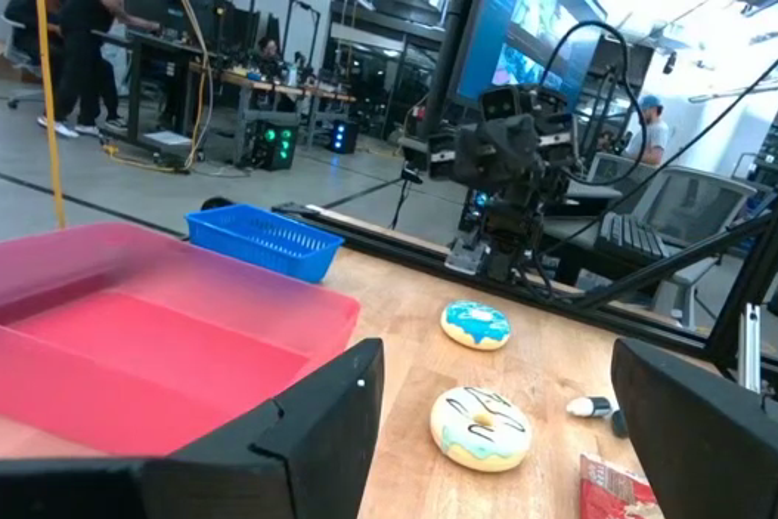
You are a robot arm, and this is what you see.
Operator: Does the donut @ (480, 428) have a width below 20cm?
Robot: Yes
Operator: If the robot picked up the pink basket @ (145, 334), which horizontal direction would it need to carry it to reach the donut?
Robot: Right
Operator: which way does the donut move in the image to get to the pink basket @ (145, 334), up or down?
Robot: Up
